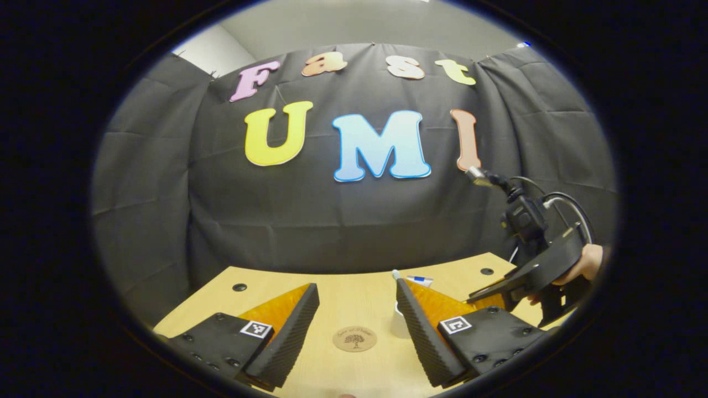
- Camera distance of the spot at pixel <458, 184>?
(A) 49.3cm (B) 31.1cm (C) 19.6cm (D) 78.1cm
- D
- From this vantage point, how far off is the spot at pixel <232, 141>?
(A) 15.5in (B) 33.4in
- B
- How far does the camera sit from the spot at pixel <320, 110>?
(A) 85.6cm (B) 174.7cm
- A
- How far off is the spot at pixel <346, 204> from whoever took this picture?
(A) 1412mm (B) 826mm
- B
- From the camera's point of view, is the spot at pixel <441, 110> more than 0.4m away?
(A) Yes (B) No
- A
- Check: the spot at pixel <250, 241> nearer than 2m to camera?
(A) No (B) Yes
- B
